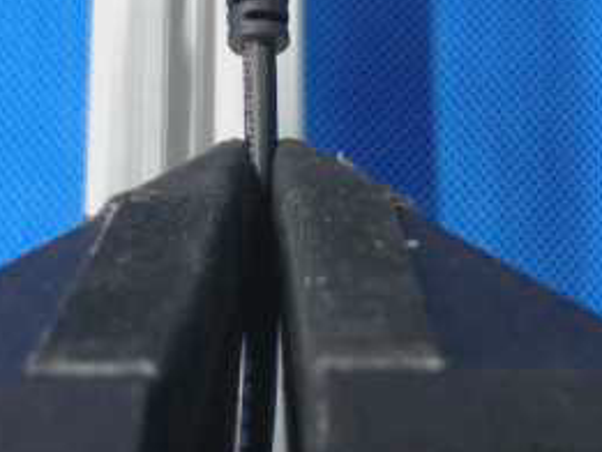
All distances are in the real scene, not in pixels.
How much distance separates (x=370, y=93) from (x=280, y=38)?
0.069m

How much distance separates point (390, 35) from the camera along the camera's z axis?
0.765ft

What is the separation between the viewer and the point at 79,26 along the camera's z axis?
22.9 cm

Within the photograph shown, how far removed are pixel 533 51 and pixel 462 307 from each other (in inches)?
5.63

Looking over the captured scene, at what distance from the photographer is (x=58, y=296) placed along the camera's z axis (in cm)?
9.8

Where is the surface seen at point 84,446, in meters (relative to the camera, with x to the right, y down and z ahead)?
(-0.011, 0.011, 0.074)

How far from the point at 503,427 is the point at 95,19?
0.143 metres

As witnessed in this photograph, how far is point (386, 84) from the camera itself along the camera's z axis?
0.231m

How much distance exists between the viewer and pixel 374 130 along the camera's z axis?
0.229m

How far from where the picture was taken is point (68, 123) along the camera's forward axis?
0.225m

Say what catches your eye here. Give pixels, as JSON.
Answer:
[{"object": "wire", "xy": [252, 51]}]

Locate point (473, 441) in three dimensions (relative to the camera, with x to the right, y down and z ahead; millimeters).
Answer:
(9, 11, 76)

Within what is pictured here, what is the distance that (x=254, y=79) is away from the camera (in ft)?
0.528

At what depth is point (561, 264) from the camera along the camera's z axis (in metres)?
0.226
